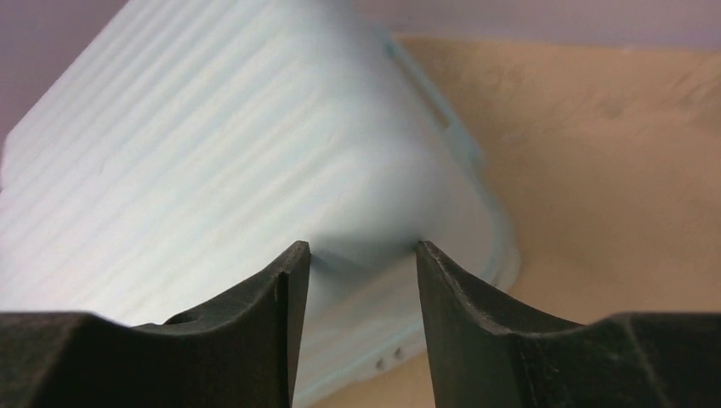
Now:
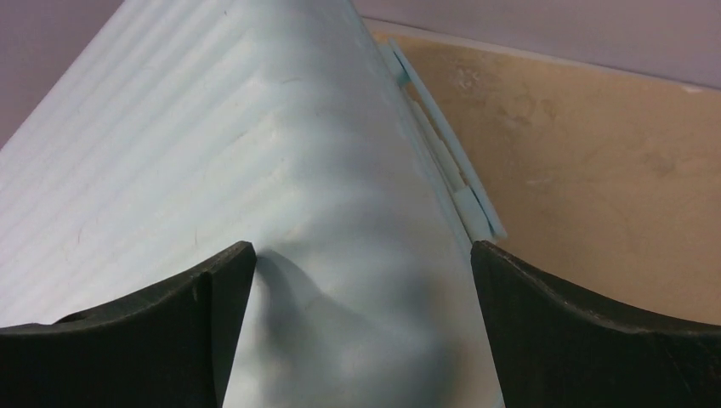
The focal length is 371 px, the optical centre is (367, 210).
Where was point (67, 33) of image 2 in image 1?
[74, 43]
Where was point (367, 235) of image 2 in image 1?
[374, 91]
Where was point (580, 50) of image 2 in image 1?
[536, 28]
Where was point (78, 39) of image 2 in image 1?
[84, 48]
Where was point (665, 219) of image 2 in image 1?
[618, 151]
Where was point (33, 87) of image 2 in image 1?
[38, 91]
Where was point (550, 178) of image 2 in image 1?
[520, 132]
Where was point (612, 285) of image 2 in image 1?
[581, 210]
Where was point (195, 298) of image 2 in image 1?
on the gripper
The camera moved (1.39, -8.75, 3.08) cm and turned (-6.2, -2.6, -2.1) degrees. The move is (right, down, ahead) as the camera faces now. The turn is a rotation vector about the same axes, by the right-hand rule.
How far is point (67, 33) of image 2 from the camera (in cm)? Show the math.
Match in image 1: (74, 43)
Lens distortion: small
Corrected for the turn = (74, 43) rotated by (6.2, 2.6, 2.1) degrees = (92, -12)
Disparity in y = -12 - 33 = -45 px
Pixels from centre = -12 - 210 = -222 px
Depth = (focal length * move down - pixels from centre * move ahead) / disparity = (371 * (-8.75) - (-222) * 3.08) / (-45) = (-3246.25 - (-683.76)) / (-45) = -2562.49 / (-45) = 56.9 cm
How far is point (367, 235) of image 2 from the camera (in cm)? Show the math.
Match in image 1: (374, 91)
Lens distortion: small
Corrected for the turn = (374, 91) rotated by (6.2, 2.6, 2.1) degrees = (397, 45)
Disparity in y = 45 - 235 = -190 px
Pixels from centre = 45 - 210 = -165 px
Depth = (focal length * move down - pixels from centre * move ahead) / disparity = (371 * (-8.75) - (-165) * 3.08) / (-190) = (-3246.25 - (-508.2)) / (-190) = -2738.05 / (-190) = 14.4 cm
